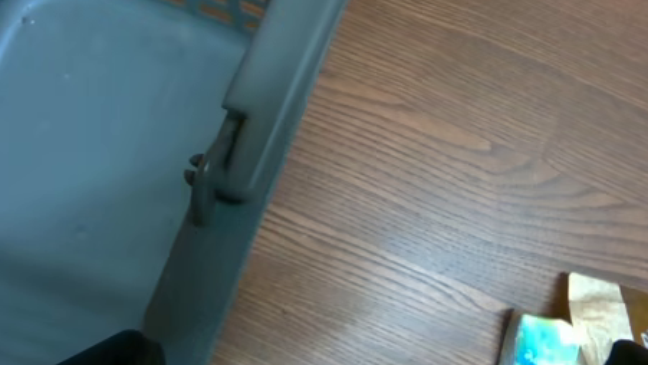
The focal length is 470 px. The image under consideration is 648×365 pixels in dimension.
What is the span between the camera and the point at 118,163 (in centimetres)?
36.0

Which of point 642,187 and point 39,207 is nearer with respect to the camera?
point 39,207

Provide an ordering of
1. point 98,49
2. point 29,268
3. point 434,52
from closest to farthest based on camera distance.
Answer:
point 29,268, point 98,49, point 434,52

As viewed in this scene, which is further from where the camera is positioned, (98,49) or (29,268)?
(98,49)

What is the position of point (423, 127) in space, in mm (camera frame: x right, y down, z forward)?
(86, -47, 394)

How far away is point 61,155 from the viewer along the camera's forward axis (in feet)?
1.182

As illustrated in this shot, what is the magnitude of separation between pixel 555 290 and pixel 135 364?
36.5cm

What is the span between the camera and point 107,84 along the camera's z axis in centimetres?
36.9

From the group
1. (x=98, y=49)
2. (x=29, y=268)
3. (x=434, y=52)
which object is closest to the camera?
(x=29, y=268)

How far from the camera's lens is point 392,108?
397mm

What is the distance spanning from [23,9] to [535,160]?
419 mm

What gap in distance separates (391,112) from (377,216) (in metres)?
0.089

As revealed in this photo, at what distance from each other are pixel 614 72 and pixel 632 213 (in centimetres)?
13.1

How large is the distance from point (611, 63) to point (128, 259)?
439 millimetres

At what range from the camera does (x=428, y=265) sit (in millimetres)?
375

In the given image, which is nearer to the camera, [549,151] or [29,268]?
[29,268]

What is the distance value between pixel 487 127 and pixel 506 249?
0.350 feet

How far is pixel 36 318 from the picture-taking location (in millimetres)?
342

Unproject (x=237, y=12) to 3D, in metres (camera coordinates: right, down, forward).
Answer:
(-0.059, -0.120, 0.342)

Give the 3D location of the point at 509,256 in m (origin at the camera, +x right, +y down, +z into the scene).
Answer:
(0.156, 0.062, 0.376)

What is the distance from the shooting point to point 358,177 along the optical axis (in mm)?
387

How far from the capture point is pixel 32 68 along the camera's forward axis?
36.9cm

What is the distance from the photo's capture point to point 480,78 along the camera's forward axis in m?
0.402
